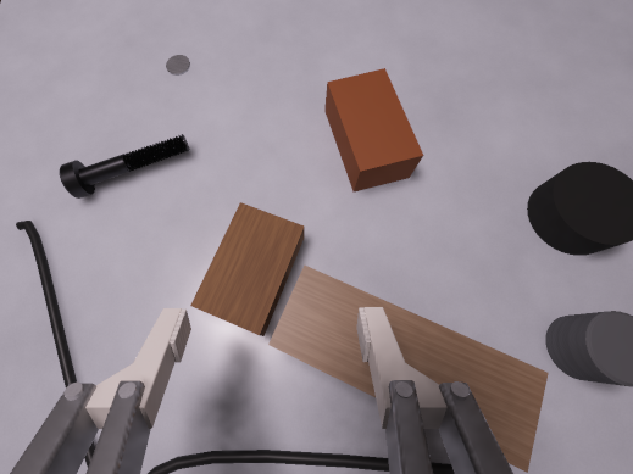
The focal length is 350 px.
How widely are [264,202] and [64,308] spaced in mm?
134

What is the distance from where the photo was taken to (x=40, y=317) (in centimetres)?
19.6

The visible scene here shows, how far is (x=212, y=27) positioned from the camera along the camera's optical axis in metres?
0.262

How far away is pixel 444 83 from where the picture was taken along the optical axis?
25.2 cm

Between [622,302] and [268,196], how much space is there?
212mm

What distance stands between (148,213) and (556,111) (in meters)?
0.283

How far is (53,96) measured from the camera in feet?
0.785

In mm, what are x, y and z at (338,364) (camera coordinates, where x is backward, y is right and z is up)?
(-157, 9, -55)

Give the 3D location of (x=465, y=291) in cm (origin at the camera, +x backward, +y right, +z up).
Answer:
(-21.0, 8.5, -3.1)

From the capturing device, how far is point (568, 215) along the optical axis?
0.656 ft

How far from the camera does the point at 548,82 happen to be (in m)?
0.255

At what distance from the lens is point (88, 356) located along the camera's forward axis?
191mm

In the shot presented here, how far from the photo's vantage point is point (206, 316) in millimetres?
200

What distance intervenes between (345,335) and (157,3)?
0.296m
